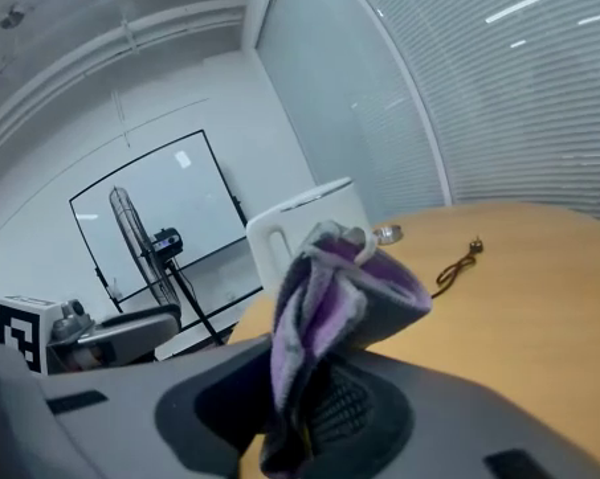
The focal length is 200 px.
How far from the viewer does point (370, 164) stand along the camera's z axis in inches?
42.52

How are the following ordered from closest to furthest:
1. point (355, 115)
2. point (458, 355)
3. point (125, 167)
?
1. point (458, 355)
2. point (355, 115)
3. point (125, 167)

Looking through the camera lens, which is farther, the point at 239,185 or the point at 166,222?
the point at 239,185

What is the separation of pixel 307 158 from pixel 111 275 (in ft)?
6.215

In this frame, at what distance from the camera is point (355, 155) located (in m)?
1.144

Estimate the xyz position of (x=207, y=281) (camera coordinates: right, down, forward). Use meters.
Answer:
(-0.829, 0.377, 1.673)

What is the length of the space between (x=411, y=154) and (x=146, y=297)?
220.6cm

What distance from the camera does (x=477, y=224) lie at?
1.665ft

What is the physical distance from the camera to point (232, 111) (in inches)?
63.99

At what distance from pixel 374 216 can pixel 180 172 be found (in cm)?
142.3

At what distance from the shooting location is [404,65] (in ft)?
1.985

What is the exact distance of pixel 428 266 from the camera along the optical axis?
1.457 ft

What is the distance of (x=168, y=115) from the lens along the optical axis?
1464mm

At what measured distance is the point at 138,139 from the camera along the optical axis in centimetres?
140.0

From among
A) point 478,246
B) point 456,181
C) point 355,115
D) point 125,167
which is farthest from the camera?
point 125,167

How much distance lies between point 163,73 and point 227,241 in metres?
1.841

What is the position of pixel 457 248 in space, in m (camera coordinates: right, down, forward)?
(0.414, 0.023, 0.453)

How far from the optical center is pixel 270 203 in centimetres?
180.4

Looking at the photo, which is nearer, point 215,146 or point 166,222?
point 166,222

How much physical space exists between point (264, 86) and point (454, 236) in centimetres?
197.8

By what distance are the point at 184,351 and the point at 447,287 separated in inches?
88.52

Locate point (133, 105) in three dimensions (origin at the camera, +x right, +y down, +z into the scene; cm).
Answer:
(-158.0, -128.9, 133.7)

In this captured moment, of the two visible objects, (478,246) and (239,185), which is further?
(239,185)
